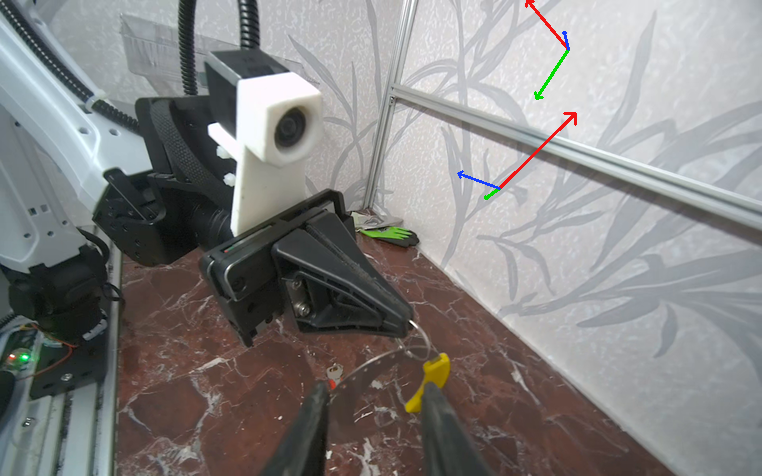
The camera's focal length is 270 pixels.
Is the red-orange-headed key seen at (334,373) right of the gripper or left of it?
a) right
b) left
b
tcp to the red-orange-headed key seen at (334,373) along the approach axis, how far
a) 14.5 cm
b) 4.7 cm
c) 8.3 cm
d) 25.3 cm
d
